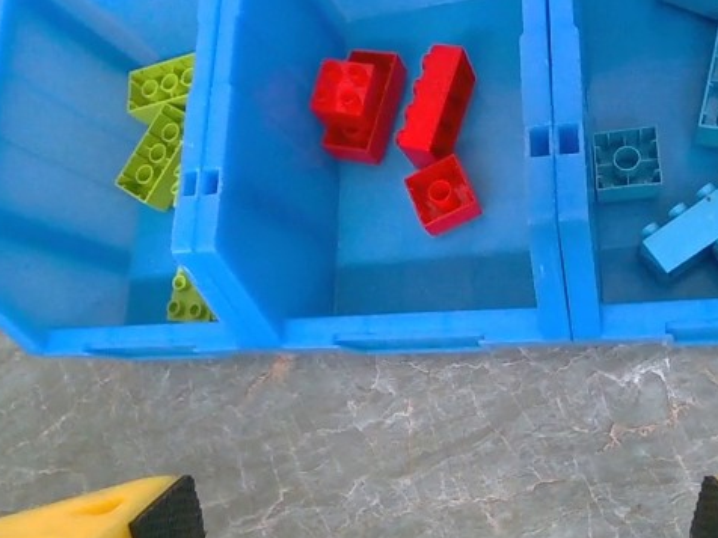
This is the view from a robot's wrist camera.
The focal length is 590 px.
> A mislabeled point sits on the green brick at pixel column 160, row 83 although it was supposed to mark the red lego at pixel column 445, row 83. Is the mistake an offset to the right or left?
Left
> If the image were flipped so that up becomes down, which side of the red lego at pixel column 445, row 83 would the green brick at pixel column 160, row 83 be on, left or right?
Left
